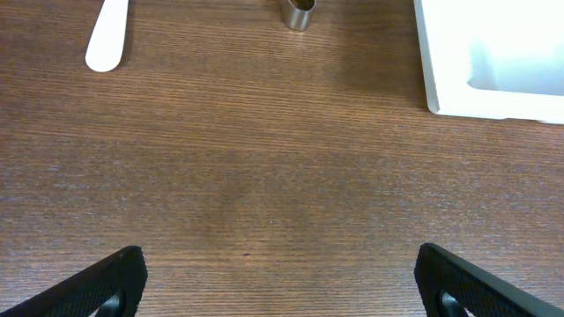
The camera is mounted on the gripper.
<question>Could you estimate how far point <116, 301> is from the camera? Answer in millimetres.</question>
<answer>about 81 millimetres</answer>
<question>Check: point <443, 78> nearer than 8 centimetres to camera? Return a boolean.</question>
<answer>false</answer>
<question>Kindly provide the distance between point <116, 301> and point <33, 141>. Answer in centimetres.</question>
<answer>about 14.9 centimetres</answer>
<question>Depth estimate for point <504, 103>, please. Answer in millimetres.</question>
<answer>about 148 millimetres</answer>
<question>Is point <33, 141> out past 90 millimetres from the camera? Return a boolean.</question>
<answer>true</answer>
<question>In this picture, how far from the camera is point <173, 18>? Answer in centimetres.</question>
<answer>about 20.7 centimetres</answer>
